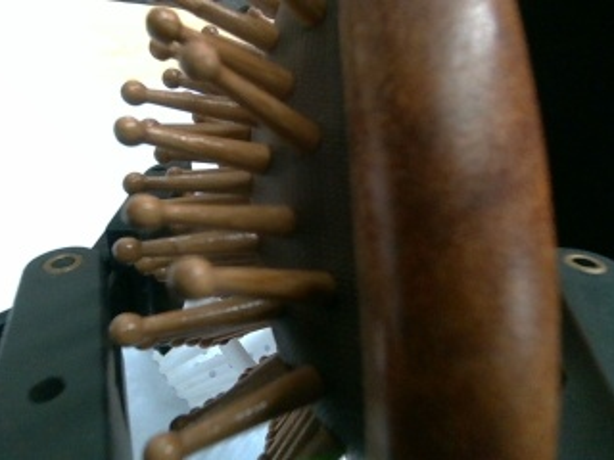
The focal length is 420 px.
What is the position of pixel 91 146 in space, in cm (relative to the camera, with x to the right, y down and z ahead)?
(-12.2, -4.7, 22.4)

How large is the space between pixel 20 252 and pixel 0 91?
0.318 ft

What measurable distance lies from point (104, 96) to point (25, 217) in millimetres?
99

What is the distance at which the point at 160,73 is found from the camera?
28.6cm

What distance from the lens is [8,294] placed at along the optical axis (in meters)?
0.168

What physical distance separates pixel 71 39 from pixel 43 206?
0.428 feet

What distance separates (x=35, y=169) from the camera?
199 mm

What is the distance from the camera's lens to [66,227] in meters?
0.195

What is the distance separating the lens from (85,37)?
0.861 ft

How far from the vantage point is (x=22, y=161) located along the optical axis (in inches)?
7.76

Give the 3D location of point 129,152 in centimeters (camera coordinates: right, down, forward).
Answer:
(-10.5, -4.6, 23.7)

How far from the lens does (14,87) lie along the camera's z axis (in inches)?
8.43

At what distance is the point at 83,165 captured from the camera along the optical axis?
8.49 inches
